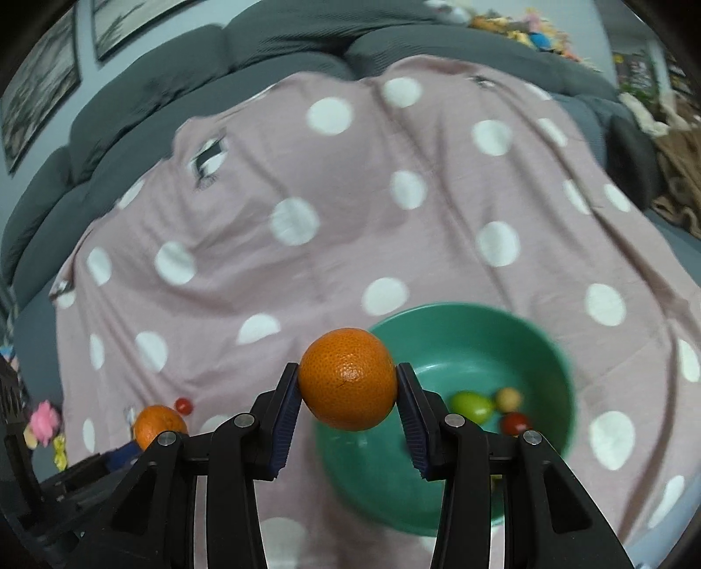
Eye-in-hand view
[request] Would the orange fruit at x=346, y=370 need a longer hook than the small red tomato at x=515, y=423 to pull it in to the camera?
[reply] No
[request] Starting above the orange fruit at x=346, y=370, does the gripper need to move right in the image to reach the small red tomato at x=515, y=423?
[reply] Yes
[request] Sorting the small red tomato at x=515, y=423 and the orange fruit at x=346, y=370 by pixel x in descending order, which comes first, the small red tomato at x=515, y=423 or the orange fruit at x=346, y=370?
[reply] The small red tomato
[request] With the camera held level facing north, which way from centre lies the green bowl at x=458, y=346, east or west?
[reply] East
